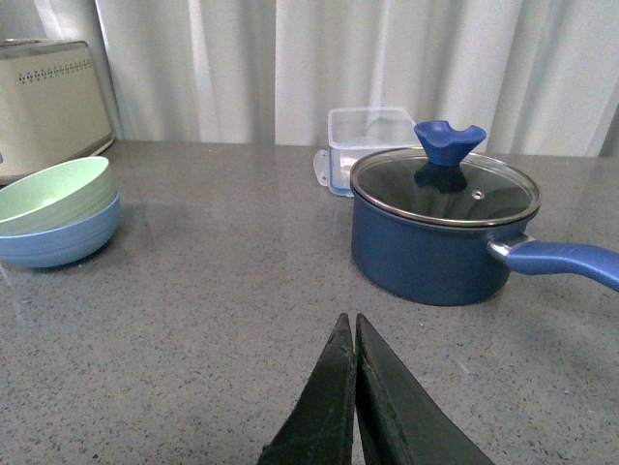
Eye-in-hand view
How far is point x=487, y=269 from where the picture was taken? Approximately 31.2 centimetres.
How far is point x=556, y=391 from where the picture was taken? Approximately 26.1 centimetres.
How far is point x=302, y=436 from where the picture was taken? Approximately 6.1 centimetres.
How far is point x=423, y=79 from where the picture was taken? Approximately 66.4 centimetres.
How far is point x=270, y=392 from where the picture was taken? Approximately 26.0 centimetres.
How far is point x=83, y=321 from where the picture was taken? Approximately 32.2 centimetres.
